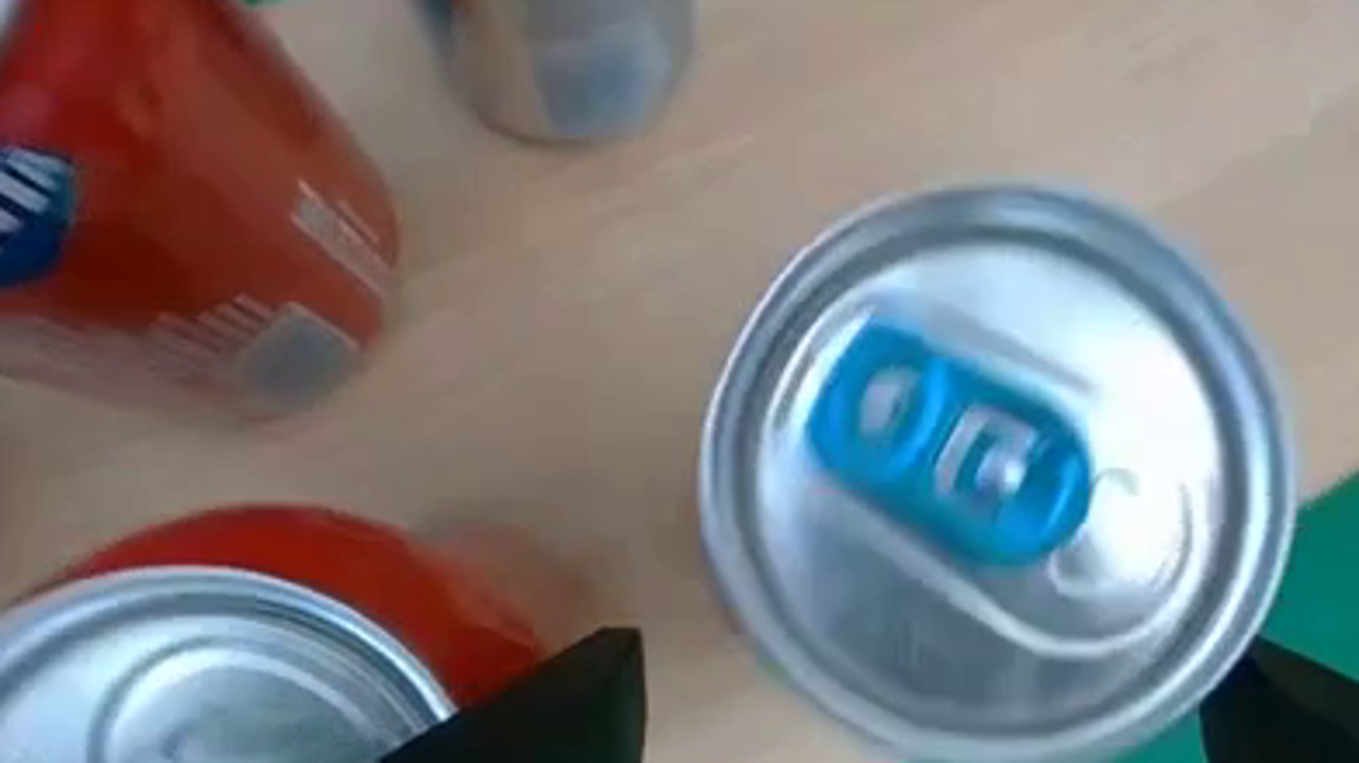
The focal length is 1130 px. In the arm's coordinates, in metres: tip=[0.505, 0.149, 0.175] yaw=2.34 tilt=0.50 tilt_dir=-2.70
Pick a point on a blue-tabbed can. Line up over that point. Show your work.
Blue-tabbed can: pixel (996, 480)
Going straight down, the gripper lands at: (925, 679)
Gap right in the image ≈ 0.004 m
Gap up in the image ≈ 0.018 m
Image right, in the arm's axes = (cos(yaw), sin(yaw)) = (cos(2.34), sin(2.34)) = (-0.696, 0.718)
Image up, in the arm's axes = (-sin(yaw), cos(yaw)) = (-0.718, -0.696)
Move = gap right × image right + gap up × image up = 0.004 × (-0.696, 0.718) + 0.018 × (-0.718, -0.696) = (-0.016, -0.010) m
Goal = tip + move = (0.505, 0.149) + (-0.016, -0.010) = (0.489, 0.139) m
Length of the move = √((-0.016)² + (-0.010)²) = 0.019 m
Lined up before the move (within 0.02 m)? 0.019 < 0.02, so yes
